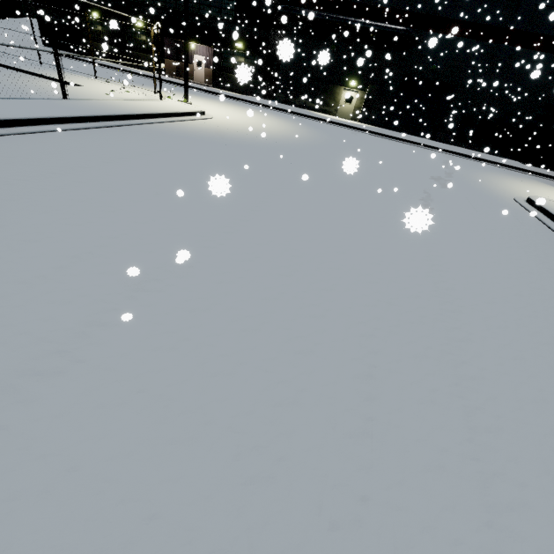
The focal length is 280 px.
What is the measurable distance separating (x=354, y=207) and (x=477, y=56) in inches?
1081

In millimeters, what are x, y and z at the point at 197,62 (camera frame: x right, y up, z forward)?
(-9111, 24559, 32414)

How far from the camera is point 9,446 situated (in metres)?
1.90

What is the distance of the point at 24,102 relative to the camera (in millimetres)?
8759

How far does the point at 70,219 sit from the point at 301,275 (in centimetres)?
363

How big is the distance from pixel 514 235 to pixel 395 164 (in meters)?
7.30

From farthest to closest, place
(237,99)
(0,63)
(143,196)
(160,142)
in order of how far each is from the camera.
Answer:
(237,99), (0,63), (160,142), (143,196)

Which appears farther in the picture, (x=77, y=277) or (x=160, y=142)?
(x=160, y=142)

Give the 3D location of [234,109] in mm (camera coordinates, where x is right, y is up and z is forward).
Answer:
(-2950, 11642, 19650)

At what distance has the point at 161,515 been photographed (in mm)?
1756

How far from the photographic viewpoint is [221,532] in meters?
1.74

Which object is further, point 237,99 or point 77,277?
point 237,99

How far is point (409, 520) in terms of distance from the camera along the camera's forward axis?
1973 mm

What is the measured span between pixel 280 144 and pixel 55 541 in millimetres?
13069

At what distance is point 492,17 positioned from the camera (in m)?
22.3

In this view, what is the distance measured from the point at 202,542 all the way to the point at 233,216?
15.5ft

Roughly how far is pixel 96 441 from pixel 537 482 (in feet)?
11.6

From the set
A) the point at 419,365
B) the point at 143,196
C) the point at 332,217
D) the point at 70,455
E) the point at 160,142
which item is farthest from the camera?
the point at 160,142

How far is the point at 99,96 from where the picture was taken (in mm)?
12201

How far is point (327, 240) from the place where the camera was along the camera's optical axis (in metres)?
5.41

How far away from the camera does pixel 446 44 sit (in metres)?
23.9

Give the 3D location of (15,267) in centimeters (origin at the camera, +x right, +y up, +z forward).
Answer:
(-304, 11, 326)

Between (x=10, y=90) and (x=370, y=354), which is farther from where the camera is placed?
(x=10, y=90)
